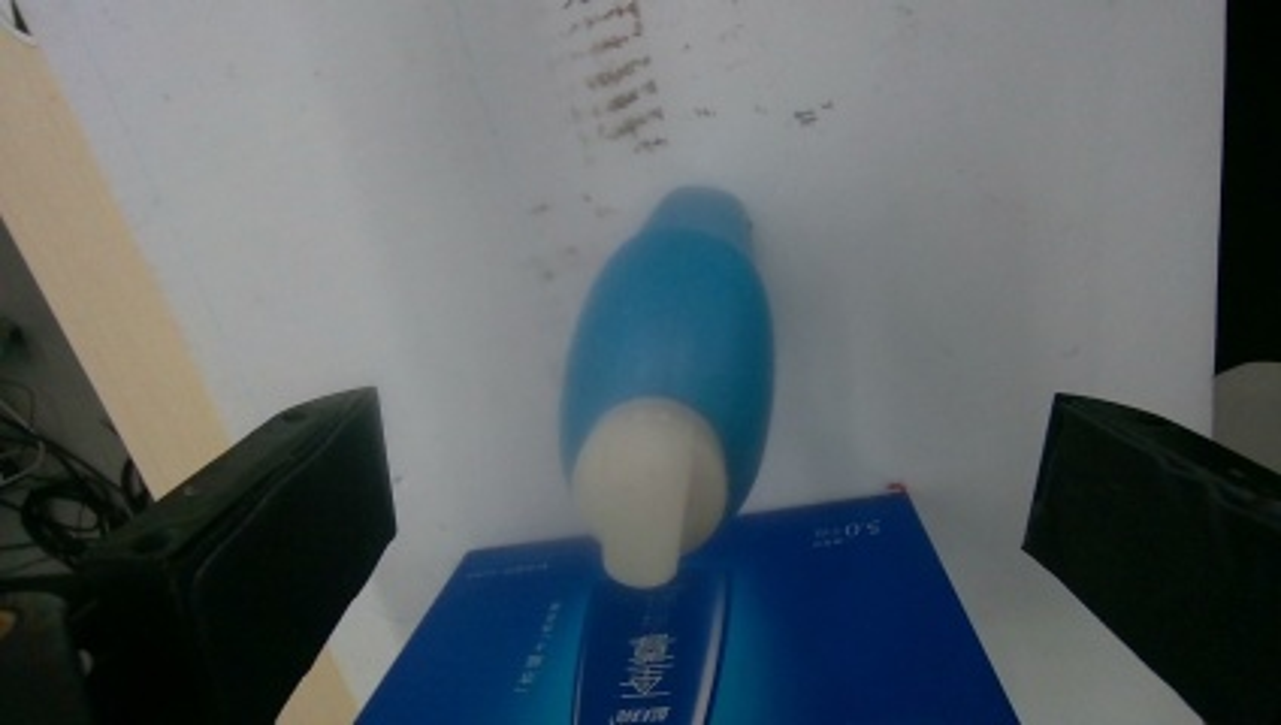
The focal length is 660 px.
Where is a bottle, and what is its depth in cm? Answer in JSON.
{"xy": [669, 370], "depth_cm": 14.7}
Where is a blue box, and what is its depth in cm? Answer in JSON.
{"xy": [802, 629], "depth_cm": 26.2}
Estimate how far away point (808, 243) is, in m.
0.298
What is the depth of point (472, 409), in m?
0.347
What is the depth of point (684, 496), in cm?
13.2
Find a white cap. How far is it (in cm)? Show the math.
Location: (651, 481)
Edges: (619, 409), (682, 550)
Size in pixels = √((682 - 619)² + (550 - 409)²) = 154 px
Real size ≈ 3.2 cm
Depth = focal length × real size / size in pixels = 660 × 3.2 / 154 = 13.7 cm
